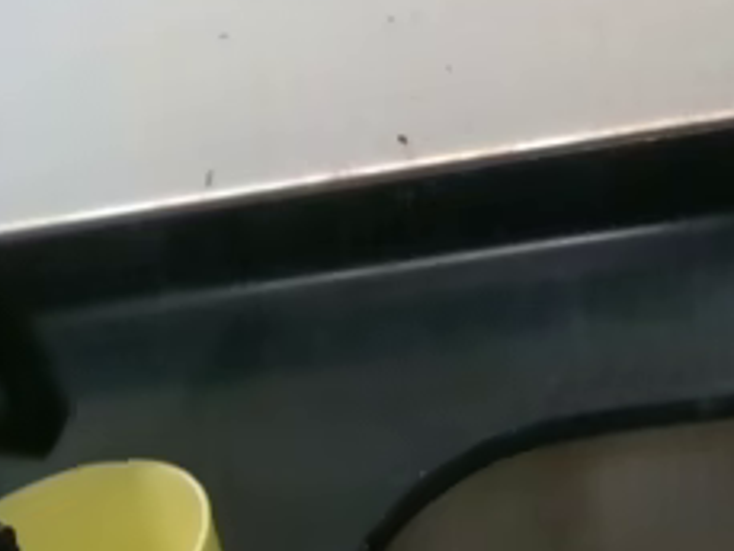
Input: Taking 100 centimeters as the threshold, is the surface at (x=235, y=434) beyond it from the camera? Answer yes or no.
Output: no
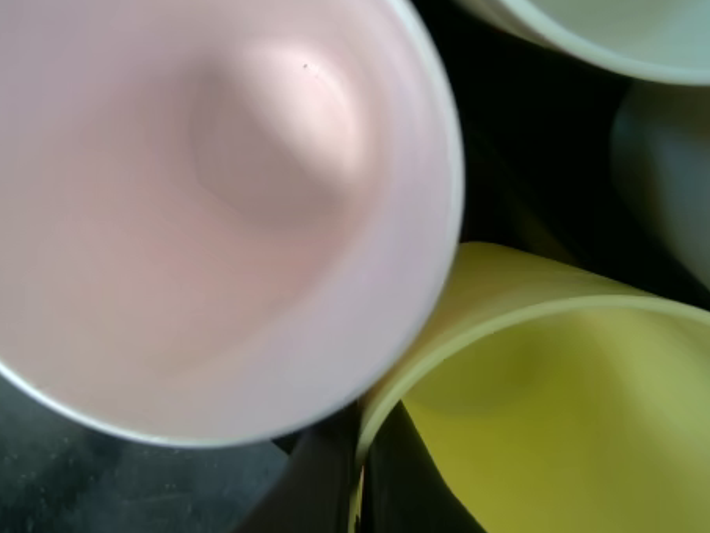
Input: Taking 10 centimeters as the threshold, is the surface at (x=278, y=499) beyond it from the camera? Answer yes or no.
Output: no
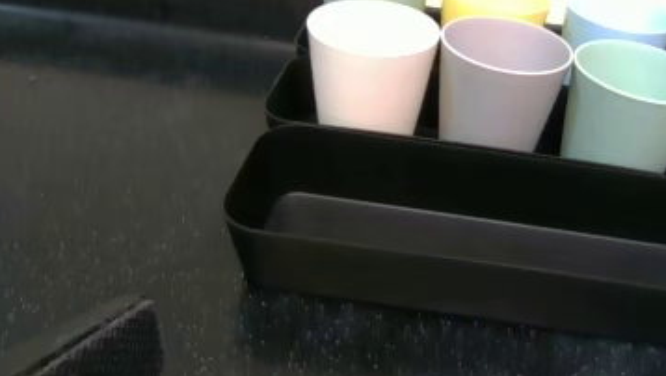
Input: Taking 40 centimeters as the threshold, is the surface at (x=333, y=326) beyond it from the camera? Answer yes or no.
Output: no
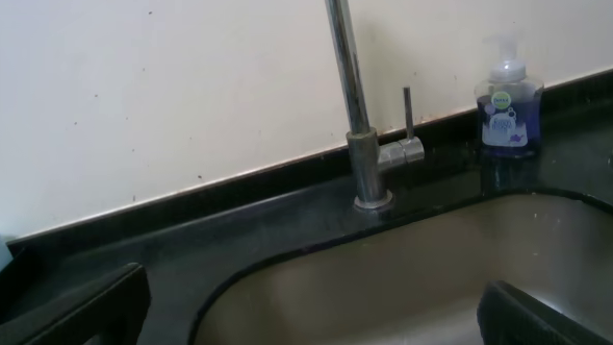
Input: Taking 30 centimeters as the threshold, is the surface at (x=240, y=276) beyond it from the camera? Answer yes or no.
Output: yes
